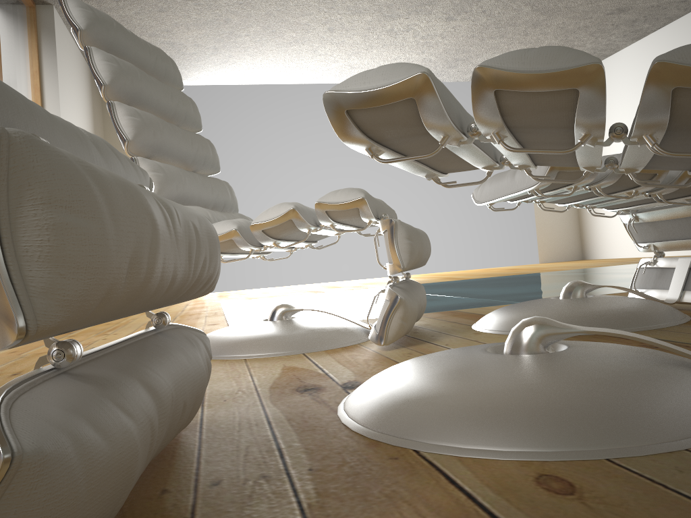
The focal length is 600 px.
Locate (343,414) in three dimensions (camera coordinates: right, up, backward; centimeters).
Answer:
(0, -23, -80)

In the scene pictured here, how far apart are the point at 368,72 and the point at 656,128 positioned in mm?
303

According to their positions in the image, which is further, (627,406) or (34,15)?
(34,15)

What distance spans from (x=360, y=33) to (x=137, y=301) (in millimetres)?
5797

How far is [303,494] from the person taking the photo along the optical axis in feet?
1.79

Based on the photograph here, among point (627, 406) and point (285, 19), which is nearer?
point (627, 406)

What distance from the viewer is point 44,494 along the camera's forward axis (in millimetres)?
337

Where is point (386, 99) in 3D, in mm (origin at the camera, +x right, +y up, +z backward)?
(44, 152, -640)

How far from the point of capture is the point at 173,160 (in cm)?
175

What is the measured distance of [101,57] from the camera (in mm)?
1537

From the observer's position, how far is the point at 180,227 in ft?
1.92

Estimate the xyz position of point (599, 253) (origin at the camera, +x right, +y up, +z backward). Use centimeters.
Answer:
(327, -16, -770)

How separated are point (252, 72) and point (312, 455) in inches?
258

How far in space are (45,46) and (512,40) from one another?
4541 mm

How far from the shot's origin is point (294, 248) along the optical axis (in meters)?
1.85

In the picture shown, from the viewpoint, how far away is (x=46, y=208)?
34 centimetres

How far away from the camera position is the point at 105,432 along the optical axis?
42cm

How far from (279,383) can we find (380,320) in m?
0.37

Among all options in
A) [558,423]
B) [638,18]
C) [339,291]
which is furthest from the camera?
[638,18]

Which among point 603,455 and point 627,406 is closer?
point 603,455

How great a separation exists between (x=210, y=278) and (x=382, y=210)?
0.94m

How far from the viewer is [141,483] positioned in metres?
0.61

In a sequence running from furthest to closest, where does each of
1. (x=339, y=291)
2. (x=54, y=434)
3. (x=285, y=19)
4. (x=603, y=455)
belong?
(x=285, y=19), (x=339, y=291), (x=603, y=455), (x=54, y=434)
